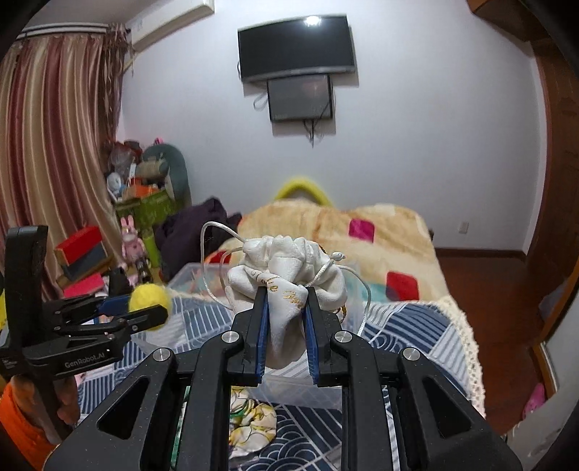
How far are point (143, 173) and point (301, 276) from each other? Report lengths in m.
1.854
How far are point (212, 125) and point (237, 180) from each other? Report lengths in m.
0.468
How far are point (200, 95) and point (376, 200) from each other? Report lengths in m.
1.496
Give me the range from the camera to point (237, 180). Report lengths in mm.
1598
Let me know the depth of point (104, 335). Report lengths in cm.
10.6
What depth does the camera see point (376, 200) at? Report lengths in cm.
142.1
